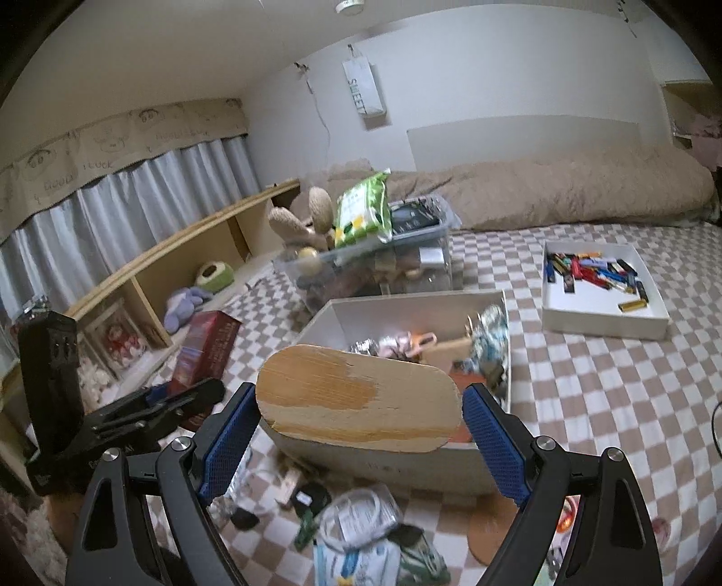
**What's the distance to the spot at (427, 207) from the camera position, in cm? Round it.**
Looks like 55 cm.

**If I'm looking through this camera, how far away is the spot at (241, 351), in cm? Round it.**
The camera is 64 cm from the spot at (241, 351).

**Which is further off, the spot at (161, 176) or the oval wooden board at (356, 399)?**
That's the spot at (161, 176).

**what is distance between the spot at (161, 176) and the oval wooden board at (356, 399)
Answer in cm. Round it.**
Close to 130 cm.

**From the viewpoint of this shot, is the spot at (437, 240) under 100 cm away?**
Yes

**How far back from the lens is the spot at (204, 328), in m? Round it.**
Depth: 0.17 m.

